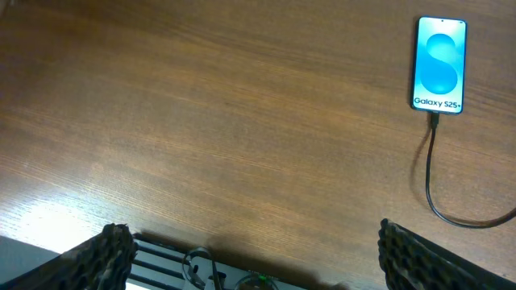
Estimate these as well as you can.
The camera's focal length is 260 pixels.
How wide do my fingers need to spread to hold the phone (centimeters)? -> Around 7.6 cm across.
